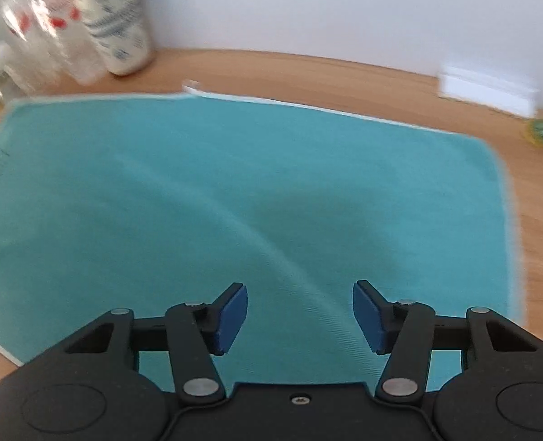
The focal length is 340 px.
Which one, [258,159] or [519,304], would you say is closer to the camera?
[519,304]

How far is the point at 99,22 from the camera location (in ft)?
1.05

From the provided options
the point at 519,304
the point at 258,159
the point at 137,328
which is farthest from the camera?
the point at 258,159

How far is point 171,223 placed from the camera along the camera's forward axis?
0.882ft

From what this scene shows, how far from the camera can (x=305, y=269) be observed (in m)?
0.24

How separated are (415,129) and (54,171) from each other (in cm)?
38.0

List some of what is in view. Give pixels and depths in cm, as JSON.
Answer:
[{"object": "whole towel", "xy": [214, 193], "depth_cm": 27.8}, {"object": "white box", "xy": [485, 89], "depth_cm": 30.2}]

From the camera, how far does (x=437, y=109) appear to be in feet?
0.99

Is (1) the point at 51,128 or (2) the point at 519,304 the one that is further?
(1) the point at 51,128

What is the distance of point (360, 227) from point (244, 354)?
4.93 inches

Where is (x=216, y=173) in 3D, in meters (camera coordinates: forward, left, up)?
(0.288, 0.048, 0.040)

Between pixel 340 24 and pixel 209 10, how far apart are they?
0.16 m

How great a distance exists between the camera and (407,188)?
258 millimetres

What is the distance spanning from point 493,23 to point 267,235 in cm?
30.6

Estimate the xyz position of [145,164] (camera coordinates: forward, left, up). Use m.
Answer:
(0.304, 0.121, 0.052)

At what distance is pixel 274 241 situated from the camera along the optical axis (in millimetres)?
251

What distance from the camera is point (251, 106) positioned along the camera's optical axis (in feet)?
1.06

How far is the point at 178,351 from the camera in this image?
72 millimetres
